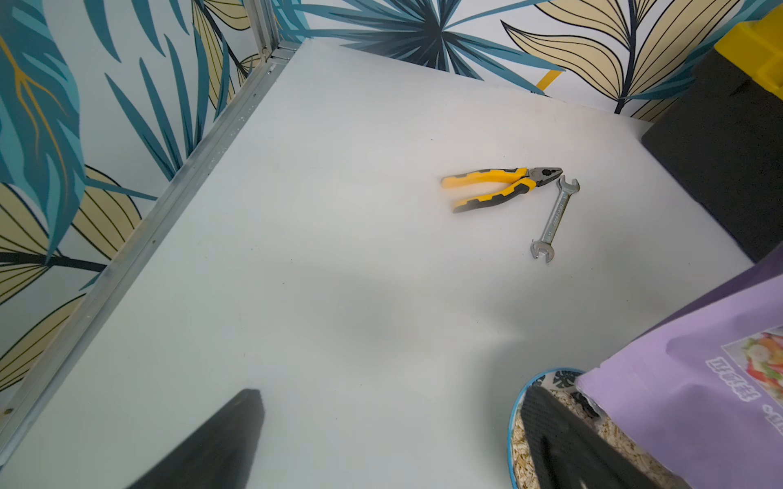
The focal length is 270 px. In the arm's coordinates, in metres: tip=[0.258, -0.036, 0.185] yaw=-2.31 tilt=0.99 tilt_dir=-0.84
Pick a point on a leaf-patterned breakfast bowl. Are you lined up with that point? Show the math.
Leaf-patterned breakfast bowl: pixel (558, 379)
Where the gripper would land if it went straight down: (364, 404)
Gap right in the picture ≈ 0.158 m
Gap up in the picture ≈ 0.015 m
Picture right, in the arm's axes = (cos(yaw), sin(yaw)) = (cos(-2.31), sin(-2.31)) = (-0.674, -0.739)
Picture up, in the arm's axes = (-sin(yaw), cos(yaw)) = (0.739, -0.674)
Move = gap right * picture right + gap up * picture up = 0.158 * (-0.674, -0.739) + 0.015 * (0.739, -0.674) = (-0.095, -0.127) m
Goal = tip + move = (0.258, -0.036) + (-0.095, -0.127) = (0.163, -0.163) m
Distance to move = sqrt((-0.095)^2 + (-0.127)^2) = 0.159 m
Lined up (within 0.02 m)? 0.159 >= 0.02, so no
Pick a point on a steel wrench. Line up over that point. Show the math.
Steel wrench: pixel (542, 247)
Where the gripper would land if it went straight down: (364, 404)
Gap right in the picture ≈ 0.210 m
Gap up in the picture ≈ 0.157 m
Picture right, in the arm's axes = (cos(yaw), sin(yaw)) = (cos(-2.31), sin(-2.31)) = (-0.674, -0.739)
Picture up, in the arm's axes = (-sin(yaw), cos(yaw)) = (0.739, -0.674)
Move = gap right * picture right + gap up * picture up = 0.210 * (-0.674, -0.739) + 0.157 * (0.739, -0.674) = (-0.026, -0.261) m
Goal = tip + move = (0.258, -0.036) + (-0.026, -0.261) = (0.232, -0.297) m
Distance to move = sqrt((-0.026)^2 + (-0.261)^2) = 0.262 m
Already lined up (within 0.02 m)? 0.262 >= 0.02, so no
